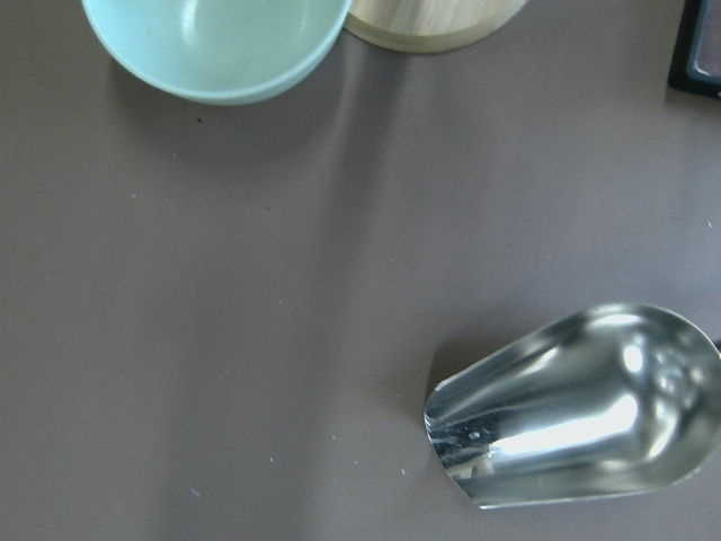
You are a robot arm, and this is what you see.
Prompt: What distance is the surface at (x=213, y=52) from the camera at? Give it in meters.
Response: ~0.302 meters

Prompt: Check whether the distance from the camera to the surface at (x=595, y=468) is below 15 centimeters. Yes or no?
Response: No

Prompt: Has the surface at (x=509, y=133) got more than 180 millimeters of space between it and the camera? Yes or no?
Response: Yes

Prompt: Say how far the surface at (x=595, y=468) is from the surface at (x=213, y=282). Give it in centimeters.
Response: ~23.4 centimeters

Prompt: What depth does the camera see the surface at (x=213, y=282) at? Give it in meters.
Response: ~0.302 meters

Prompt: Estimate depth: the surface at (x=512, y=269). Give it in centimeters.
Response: ~30.1 centimeters

